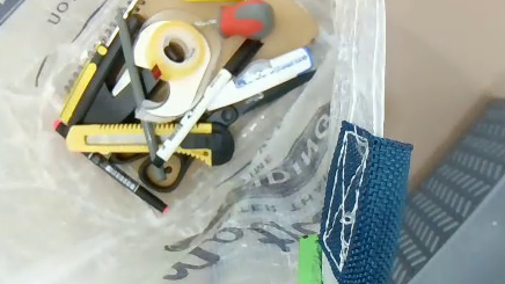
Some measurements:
Wider than 2.6 centimetres? I mean the tape roll @ [174, 48].
Options: Yes | No

Yes

